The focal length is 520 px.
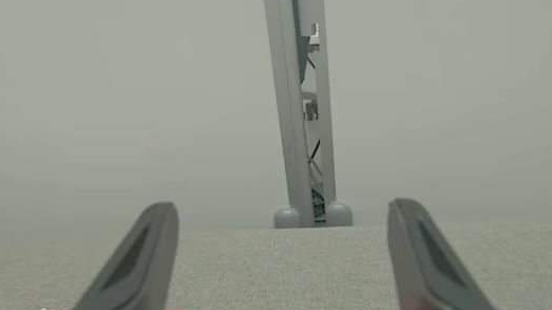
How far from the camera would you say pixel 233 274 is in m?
0.410

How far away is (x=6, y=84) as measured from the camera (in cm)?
73.6

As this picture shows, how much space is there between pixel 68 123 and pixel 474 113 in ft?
1.848

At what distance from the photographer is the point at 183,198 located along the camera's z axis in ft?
2.561

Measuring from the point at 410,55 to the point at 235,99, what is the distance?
23.9 cm

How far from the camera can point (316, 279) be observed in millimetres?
391

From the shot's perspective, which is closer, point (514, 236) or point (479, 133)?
point (514, 236)

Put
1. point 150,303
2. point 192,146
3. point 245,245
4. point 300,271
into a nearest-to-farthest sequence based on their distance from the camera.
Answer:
point 150,303 → point 300,271 → point 245,245 → point 192,146

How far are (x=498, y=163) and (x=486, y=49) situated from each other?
0.525 feet

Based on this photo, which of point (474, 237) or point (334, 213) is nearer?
point (474, 237)

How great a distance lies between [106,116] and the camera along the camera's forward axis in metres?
0.744

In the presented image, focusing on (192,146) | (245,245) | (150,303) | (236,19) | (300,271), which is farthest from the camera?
(192,146)

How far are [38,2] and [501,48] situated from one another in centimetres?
59.8

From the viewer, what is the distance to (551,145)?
696 millimetres

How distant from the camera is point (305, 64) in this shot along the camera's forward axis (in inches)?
27.78

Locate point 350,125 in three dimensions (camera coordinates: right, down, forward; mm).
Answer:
(102, -40, 726)

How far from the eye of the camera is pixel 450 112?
698mm

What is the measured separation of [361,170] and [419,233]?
2.180 feet

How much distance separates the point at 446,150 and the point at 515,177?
10.3cm

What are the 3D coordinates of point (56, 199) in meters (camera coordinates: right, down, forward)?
(-0.337, 0.069, 0.800)

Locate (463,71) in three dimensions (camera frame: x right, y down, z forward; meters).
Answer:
(0.240, -0.107, 0.676)

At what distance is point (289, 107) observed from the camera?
2.373ft

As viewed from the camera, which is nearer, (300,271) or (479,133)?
(300,271)
